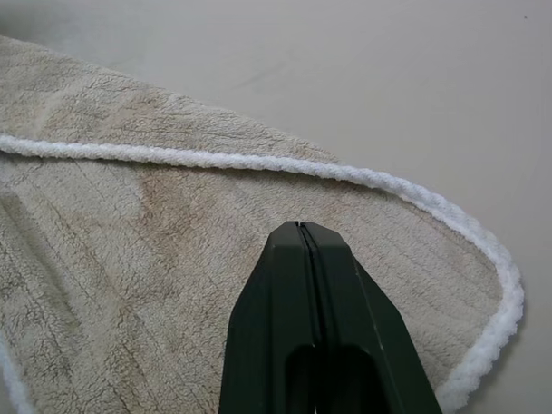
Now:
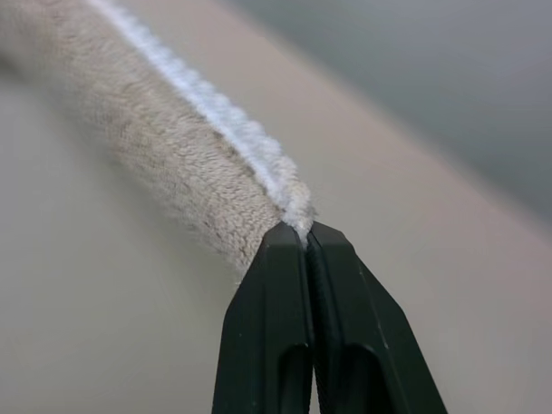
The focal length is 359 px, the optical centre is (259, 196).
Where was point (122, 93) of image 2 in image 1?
moved
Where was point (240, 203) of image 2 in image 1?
moved
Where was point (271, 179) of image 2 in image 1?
moved
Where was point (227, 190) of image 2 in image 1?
moved
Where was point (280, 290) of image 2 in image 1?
on the gripper
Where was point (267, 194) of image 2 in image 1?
moved
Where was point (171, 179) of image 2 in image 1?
moved
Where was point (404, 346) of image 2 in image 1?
on the gripper
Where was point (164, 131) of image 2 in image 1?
moved
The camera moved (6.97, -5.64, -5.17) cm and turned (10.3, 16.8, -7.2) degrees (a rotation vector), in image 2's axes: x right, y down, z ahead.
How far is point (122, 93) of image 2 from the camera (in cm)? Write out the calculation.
In image 1: it moved, so can't triangulate
Depth ≈ 12.0 cm
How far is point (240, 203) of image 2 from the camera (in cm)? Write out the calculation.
In image 1: it moved, so can't triangulate
Depth ≈ 10.2 cm
